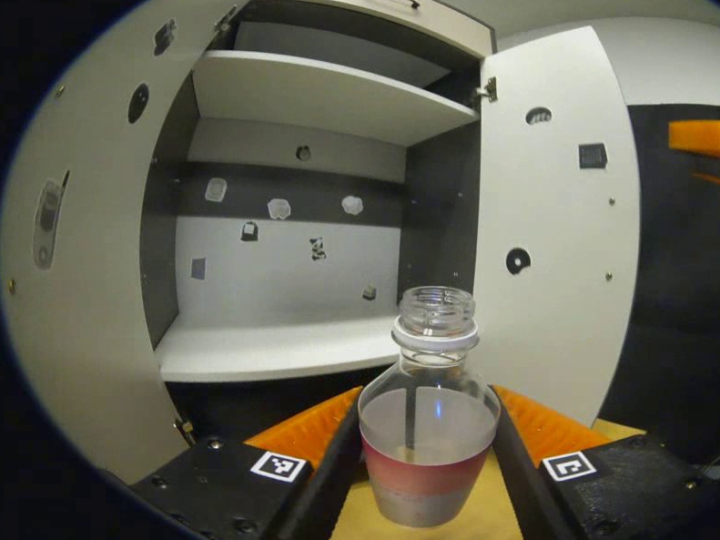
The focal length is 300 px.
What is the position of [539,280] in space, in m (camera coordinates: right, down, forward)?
(0.223, 0.017, 0.316)

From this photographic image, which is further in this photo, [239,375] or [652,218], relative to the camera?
[652,218]

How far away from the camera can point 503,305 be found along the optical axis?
0.366 meters

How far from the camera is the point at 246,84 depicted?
352 millimetres

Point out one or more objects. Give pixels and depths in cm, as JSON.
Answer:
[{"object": "open cabinet", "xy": [316, 231], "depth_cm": 59.6}]

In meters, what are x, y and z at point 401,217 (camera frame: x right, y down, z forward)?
(0.096, -0.140, 0.666)

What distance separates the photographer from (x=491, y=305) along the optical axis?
1.273 ft

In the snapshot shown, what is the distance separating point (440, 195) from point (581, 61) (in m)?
0.390

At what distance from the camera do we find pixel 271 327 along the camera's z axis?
1.592 ft

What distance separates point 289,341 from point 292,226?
0.875 feet

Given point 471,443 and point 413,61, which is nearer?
point 471,443

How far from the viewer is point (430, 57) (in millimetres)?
432

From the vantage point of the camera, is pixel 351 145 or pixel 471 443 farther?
pixel 351 145

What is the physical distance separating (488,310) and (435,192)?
295 millimetres

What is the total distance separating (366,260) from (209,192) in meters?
0.377

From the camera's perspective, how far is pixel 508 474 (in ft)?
0.236

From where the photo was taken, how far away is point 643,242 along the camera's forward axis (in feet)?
2.273

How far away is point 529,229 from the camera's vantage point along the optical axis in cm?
33.4
